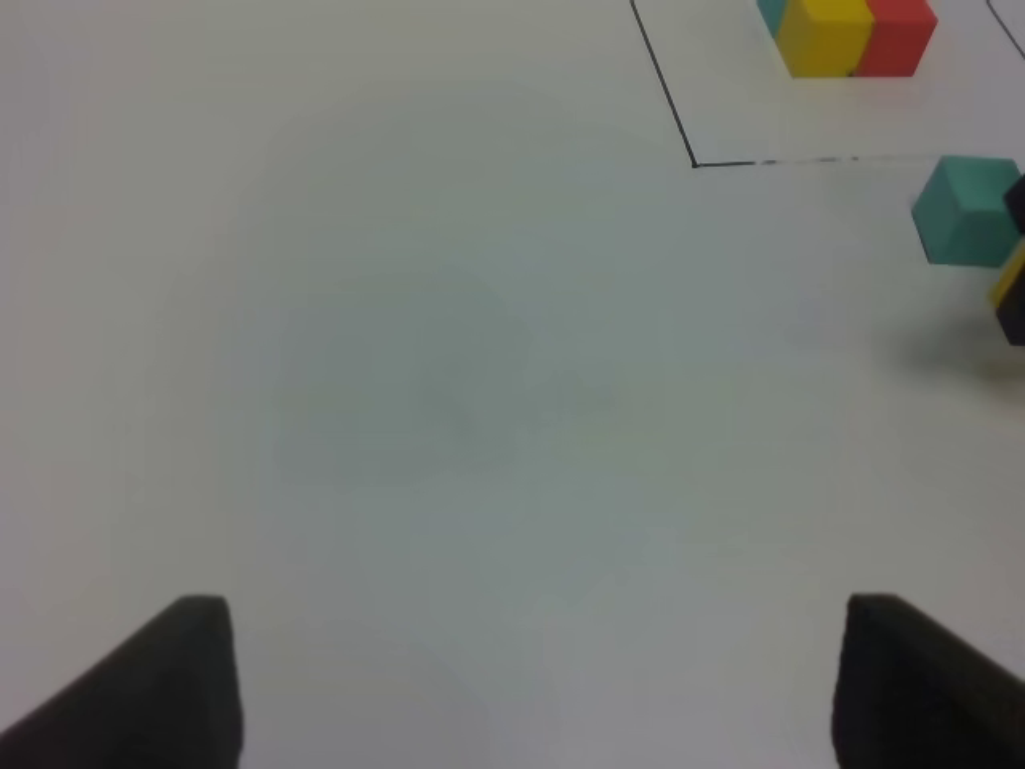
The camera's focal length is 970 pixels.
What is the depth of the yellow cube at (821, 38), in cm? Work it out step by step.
Actual size ≈ 5.3 cm
Opposite edges: (777, 38), (868, 38)
Apparent size = 868 − 777 = 91 px
Depth = focal length × actual size / apparent size = 970 × 5.3 / 91 = 56.5 cm
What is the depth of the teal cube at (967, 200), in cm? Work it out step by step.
Actual size ≈ 5.2 cm
Opposite edges: (964, 265), (969, 158)
Apparent size = √((969 − 964)² + (265 − 158)²) = 107 px
Depth = focal length × actual size / apparent size = 970 × 5.2 / 107 = 47.1 cm
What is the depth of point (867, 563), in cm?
38.6
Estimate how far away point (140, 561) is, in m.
0.366
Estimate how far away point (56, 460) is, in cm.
39.0
